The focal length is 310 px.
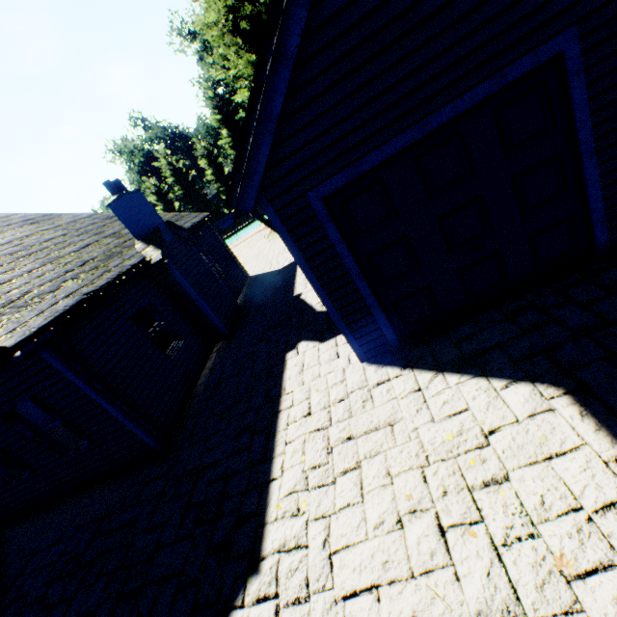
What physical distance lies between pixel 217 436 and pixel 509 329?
552 centimetres

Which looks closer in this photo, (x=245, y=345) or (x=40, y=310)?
(x=40, y=310)

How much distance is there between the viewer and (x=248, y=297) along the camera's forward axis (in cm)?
1286

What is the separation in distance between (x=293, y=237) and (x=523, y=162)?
3.23 metres

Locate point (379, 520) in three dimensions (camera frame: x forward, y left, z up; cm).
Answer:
(335, -77, -230)

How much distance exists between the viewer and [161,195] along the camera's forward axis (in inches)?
1827

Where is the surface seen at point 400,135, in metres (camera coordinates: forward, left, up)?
(3.92, -1.17, 2.20)

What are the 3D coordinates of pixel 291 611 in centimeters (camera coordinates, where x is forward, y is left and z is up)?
(311, 17, -306)

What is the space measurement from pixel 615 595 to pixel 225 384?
7.06 m

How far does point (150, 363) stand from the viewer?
757cm

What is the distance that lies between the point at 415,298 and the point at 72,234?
10.3 meters

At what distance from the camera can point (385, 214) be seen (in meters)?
4.43

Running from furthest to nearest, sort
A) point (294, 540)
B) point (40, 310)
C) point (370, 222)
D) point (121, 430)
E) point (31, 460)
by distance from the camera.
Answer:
1. point (31, 460)
2. point (121, 430)
3. point (40, 310)
4. point (370, 222)
5. point (294, 540)

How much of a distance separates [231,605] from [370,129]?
5849 mm

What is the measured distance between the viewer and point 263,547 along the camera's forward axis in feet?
12.5

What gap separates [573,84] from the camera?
3.66m

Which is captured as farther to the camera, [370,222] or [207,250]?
[207,250]

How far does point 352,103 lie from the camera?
377 centimetres

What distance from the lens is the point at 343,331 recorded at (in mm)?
5273

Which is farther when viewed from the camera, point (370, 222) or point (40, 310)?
point (40, 310)

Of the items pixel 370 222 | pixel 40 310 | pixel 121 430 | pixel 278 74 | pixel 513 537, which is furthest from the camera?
pixel 121 430

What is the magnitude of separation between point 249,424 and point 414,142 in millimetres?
5414

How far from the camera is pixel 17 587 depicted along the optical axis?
576 centimetres
